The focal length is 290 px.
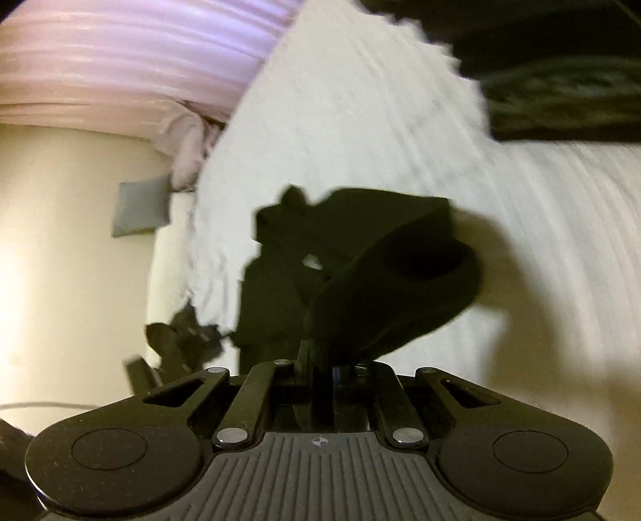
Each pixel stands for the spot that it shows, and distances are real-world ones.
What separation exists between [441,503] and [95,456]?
66 mm

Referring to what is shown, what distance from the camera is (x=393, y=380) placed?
0.271ft

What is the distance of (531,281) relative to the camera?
0.230 metres

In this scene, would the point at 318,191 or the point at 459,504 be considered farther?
the point at 318,191

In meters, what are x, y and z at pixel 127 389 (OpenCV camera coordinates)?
(-1.106, 0.680, 1.424)

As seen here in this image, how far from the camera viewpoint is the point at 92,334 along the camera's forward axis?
140.3 cm

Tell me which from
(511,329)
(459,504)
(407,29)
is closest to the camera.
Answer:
(459,504)

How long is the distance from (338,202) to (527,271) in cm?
31.9

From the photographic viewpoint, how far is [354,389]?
0.085 metres

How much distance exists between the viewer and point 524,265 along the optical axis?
0.237m

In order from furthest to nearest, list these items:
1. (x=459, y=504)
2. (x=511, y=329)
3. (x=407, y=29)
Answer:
(x=407, y=29)
(x=511, y=329)
(x=459, y=504)

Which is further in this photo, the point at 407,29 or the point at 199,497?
the point at 407,29

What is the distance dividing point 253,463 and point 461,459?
1.62 inches

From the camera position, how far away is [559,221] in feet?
0.666

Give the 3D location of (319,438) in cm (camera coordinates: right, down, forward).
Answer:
(0.1, 3.5, 5.7)

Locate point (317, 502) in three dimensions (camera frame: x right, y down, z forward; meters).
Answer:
(0.001, 0.038, 0.039)

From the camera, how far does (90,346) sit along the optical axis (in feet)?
4.508

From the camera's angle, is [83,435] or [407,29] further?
[407,29]

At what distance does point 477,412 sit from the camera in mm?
60

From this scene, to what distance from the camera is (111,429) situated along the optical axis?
4.9 cm

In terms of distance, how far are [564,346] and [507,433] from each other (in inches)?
9.35

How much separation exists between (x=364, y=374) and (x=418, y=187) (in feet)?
1.133

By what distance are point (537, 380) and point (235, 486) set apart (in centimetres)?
28.5
